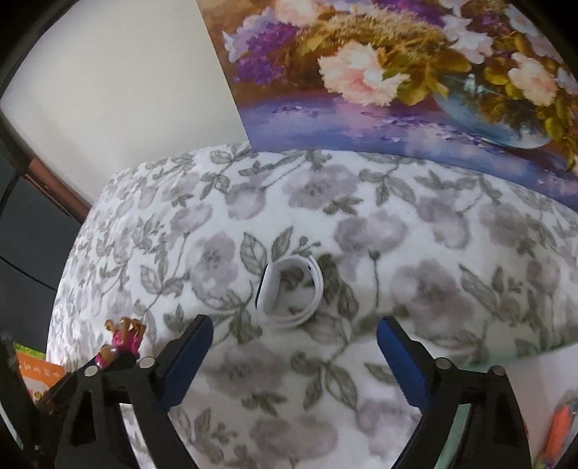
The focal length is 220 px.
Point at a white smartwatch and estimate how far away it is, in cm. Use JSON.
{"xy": [267, 293], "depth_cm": 15.9}
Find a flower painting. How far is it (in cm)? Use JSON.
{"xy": [380, 87], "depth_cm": 16.0}
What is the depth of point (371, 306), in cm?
16.1
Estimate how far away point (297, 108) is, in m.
0.21
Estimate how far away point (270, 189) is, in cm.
24.0
